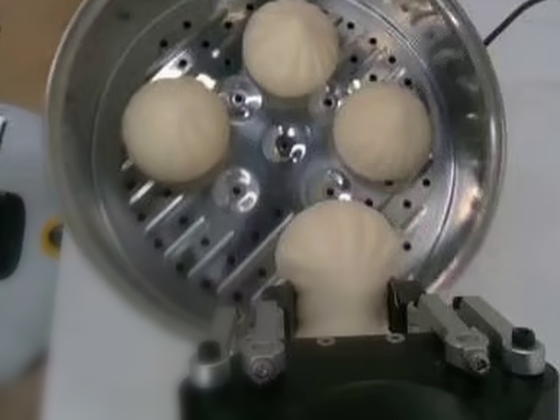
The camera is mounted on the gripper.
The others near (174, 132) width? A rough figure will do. about 7 centimetres
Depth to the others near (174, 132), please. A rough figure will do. about 32 centimetres
